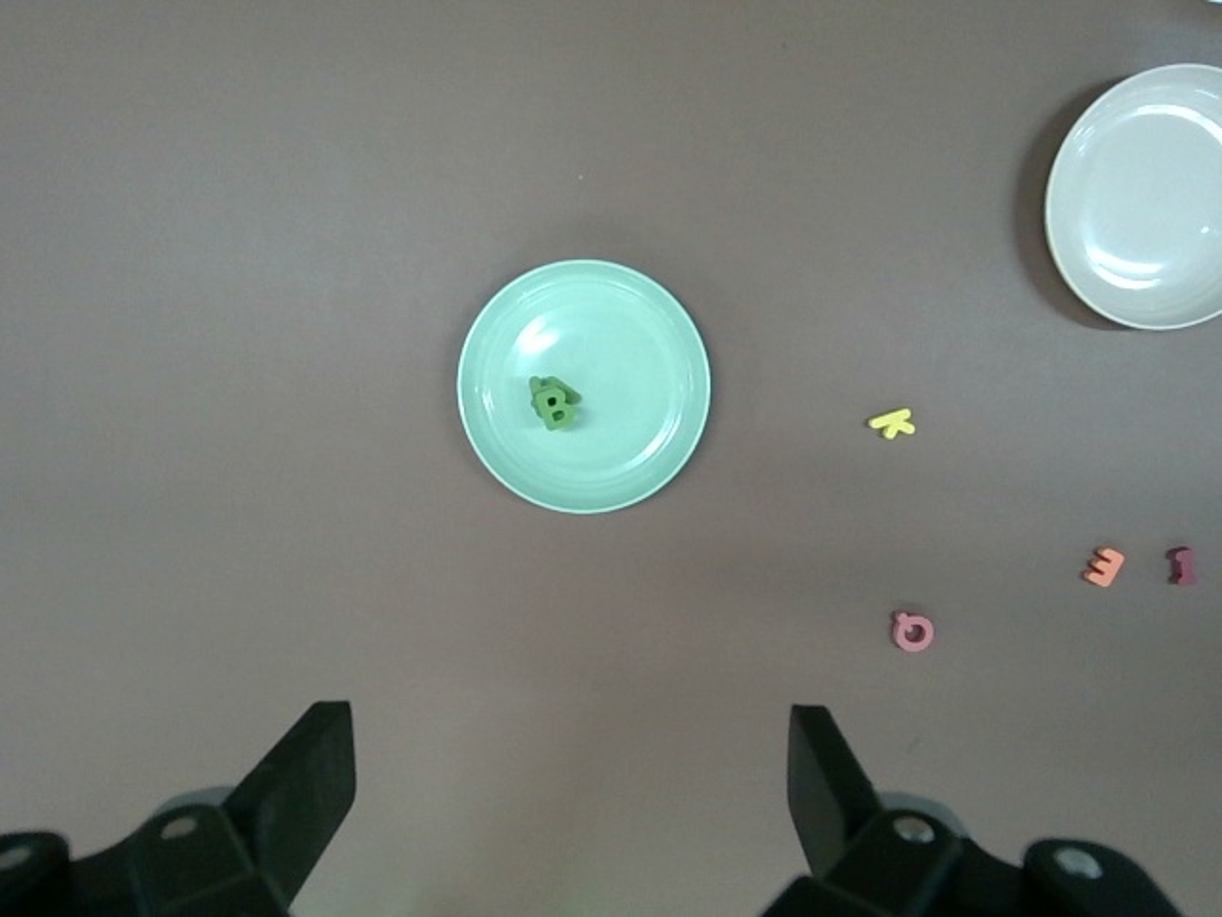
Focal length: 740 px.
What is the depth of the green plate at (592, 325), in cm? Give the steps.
Real span ≈ 20.0 cm
Opposite edges: (583, 260), (583, 512)
Span in pixels = 512 - 260 = 252 px
Depth = focal length * real span / span in pixels = 740 * 20.0 / 252 = 58.7 cm
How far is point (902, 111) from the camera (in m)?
0.586
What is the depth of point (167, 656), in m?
0.638
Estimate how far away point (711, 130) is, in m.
0.585
